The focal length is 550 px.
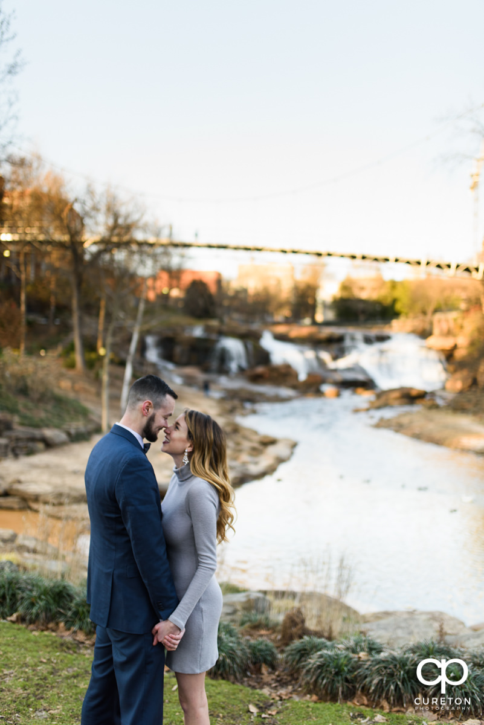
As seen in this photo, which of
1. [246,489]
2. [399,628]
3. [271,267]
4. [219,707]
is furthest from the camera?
[271,267]

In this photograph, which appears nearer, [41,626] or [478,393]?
[41,626]

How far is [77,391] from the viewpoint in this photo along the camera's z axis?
19.0 metres

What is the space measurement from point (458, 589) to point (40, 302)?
27.1 m

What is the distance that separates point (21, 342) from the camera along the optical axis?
60.7ft

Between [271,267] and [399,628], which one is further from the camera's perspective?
[271,267]

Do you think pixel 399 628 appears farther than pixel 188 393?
No

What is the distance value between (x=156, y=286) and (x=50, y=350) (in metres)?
7.67

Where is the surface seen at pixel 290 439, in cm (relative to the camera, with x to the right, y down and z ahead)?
(162, 259, 1855)

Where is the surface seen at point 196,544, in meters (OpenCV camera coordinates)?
(-0.18, 0.74, 2.25)

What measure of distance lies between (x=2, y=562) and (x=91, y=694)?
9.78 feet

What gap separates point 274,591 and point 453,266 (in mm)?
25710

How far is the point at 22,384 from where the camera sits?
1516 cm

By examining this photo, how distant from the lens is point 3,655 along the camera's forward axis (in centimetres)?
333

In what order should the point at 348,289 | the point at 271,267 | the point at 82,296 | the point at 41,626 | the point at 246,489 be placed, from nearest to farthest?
the point at 41,626 < the point at 246,489 < the point at 82,296 < the point at 348,289 < the point at 271,267

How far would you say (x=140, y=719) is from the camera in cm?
218

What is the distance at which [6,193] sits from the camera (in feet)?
34.5

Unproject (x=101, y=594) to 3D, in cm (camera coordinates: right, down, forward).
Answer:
(-58, 95, 227)

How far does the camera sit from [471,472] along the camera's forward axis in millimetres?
14812

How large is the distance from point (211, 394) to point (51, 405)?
12367 millimetres

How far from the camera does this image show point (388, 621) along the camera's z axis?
209 inches

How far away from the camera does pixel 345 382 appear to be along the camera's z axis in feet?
100

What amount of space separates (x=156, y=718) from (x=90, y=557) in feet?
2.26
